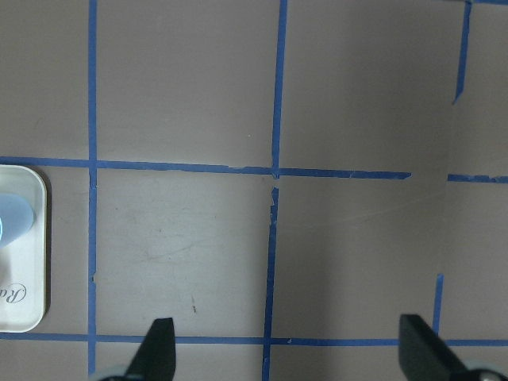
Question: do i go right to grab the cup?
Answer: nope

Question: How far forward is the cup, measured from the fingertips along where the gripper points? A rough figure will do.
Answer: Roughly 30 cm.

